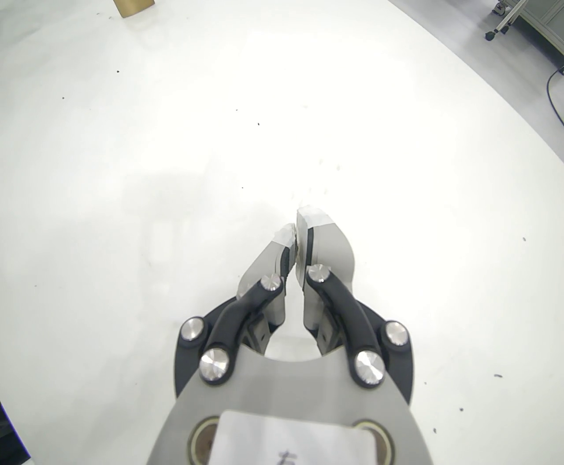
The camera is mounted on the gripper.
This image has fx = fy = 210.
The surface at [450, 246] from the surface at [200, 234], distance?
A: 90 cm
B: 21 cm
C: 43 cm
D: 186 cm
B: 21 cm

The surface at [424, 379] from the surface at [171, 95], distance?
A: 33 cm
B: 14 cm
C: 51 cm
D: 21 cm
A: 33 cm

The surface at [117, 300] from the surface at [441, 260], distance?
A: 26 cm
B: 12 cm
A: 26 cm

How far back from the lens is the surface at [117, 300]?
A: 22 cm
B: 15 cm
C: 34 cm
B: 15 cm

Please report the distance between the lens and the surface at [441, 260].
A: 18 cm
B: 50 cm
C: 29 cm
A: 18 cm

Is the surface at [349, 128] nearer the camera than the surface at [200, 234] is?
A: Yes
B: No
B: No

